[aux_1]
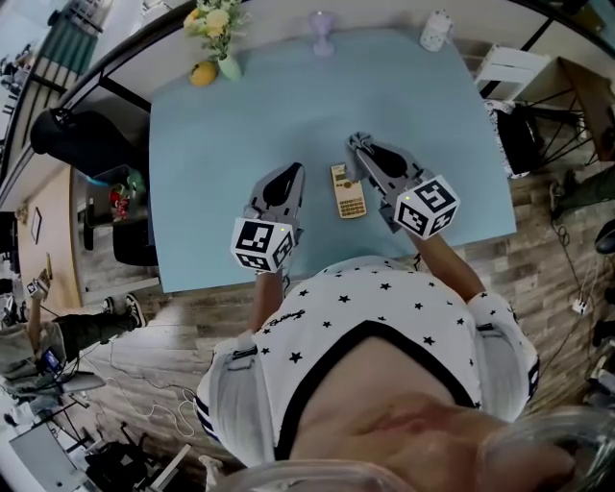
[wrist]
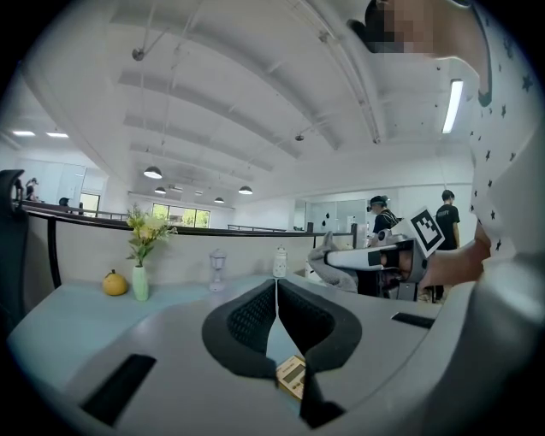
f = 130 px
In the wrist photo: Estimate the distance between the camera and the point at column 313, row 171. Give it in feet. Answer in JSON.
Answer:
{"answer_ft": 14}
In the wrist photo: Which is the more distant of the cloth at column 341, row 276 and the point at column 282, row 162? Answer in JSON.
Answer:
{"answer": "point at column 282, row 162"}
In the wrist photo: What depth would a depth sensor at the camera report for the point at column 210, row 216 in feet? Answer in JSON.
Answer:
{"answer_ft": 18}
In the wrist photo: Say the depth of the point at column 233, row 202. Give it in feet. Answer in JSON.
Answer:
{"answer_ft": 19}
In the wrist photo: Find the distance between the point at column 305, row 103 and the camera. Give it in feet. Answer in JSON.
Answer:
{"answer_ft": 7}
